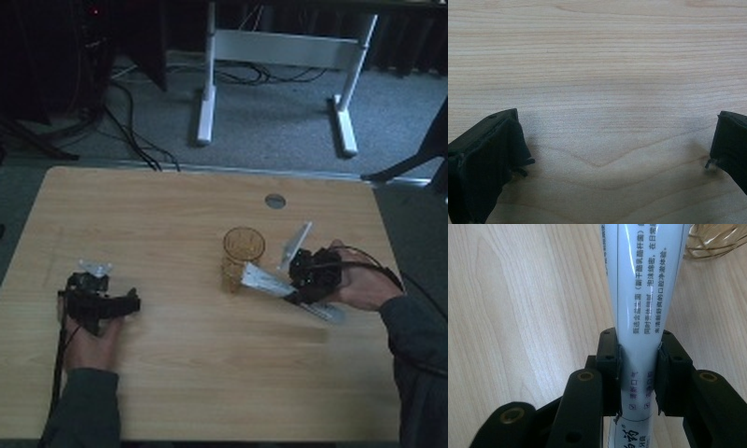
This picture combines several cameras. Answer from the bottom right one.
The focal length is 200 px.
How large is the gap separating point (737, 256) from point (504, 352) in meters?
0.22

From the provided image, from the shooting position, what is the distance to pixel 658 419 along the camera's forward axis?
0.573ft

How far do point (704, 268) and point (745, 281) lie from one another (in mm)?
39

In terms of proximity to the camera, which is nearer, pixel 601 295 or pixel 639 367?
pixel 639 367

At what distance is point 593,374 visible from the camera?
7.3 cm

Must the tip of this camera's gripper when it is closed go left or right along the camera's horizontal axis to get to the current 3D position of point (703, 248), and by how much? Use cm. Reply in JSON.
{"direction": "right", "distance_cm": 6.3}

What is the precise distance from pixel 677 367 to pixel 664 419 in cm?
12.5

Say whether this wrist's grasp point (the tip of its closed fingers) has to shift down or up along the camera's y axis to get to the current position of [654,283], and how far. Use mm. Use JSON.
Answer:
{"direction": "up", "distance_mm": 23}

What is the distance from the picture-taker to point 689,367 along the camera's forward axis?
0.07 meters

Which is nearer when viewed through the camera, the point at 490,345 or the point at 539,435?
the point at 539,435

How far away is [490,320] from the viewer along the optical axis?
0.584ft

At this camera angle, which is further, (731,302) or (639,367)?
(731,302)

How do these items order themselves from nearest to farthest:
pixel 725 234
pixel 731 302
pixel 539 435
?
1. pixel 539 435
2. pixel 725 234
3. pixel 731 302

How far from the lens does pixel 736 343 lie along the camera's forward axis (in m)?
0.17

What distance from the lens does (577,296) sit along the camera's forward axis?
0.572 ft

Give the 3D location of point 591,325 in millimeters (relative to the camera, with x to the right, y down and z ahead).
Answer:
(-5, -9, 175)

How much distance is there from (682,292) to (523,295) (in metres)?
0.14

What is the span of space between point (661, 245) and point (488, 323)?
0.16m

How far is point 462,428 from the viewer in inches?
7.17

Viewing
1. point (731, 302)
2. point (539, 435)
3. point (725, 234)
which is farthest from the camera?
point (731, 302)

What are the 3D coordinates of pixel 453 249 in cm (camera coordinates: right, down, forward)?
(-11.8, -7.1, 17.7)

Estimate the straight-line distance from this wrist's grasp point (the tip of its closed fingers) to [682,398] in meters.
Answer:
0.04

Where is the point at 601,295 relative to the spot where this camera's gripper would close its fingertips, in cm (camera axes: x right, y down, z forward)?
(-1.5, -4.1, 6.2)

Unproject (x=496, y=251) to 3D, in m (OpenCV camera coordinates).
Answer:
(-0.083, -0.071, 0.176)

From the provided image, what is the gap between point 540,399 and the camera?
0.585 ft

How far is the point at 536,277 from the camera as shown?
17.5 centimetres

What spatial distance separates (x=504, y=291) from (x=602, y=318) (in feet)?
0.28
